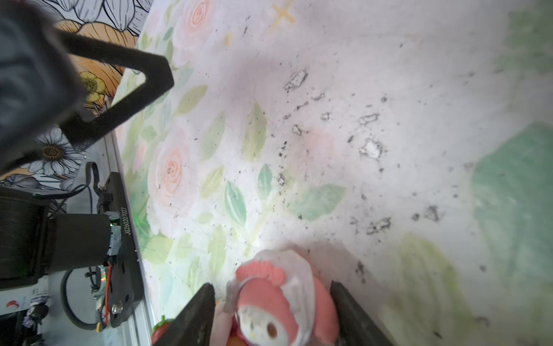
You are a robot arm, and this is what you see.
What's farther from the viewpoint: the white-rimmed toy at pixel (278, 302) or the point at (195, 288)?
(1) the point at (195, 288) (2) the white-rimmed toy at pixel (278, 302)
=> 1
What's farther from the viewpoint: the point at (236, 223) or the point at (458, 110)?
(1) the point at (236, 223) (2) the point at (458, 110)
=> 1
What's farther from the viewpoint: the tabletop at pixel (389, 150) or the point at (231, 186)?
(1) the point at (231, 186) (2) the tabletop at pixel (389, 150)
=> 1
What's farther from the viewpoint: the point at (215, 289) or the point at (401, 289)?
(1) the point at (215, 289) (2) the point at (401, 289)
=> 1
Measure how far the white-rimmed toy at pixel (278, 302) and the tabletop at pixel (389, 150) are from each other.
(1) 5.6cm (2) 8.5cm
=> 2
